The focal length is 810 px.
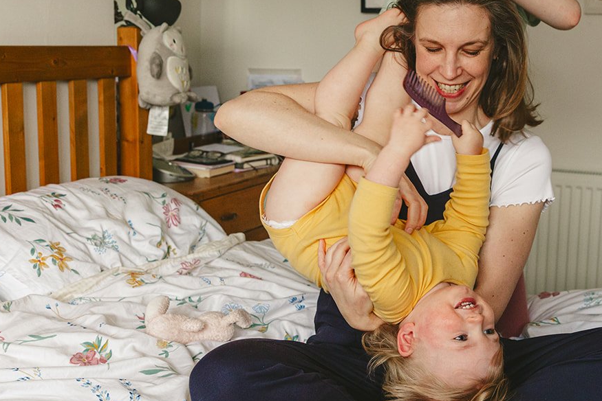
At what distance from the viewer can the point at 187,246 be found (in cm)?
208

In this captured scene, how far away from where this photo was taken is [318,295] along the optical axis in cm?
173

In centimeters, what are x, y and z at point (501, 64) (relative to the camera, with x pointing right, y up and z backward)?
(36, 24, -142)

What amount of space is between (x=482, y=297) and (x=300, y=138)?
1.41ft

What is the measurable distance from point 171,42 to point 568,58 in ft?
4.61

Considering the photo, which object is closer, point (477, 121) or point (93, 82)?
point (477, 121)

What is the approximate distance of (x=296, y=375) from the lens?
123cm

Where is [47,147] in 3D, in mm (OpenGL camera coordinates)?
(-649, 137, -2172)

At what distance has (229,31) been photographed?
3509 mm

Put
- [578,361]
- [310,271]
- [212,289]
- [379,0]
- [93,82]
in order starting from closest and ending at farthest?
[578,361] → [310,271] → [212,289] → [93,82] → [379,0]

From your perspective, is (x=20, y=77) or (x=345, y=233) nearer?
(x=345, y=233)

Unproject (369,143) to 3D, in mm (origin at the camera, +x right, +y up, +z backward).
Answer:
(118, 97, -1377)

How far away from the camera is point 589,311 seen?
1729 millimetres

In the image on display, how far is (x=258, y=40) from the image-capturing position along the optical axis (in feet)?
11.4

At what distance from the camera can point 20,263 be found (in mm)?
1755

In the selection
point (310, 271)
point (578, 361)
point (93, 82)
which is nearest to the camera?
point (578, 361)

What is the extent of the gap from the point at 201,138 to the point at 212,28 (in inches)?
23.4

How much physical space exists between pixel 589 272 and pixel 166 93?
1615 millimetres

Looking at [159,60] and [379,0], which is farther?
[379,0]

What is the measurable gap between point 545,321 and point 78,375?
36.7 inches

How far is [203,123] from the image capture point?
327cm

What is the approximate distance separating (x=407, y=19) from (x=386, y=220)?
0.40m

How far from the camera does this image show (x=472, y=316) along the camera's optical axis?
1220 mm
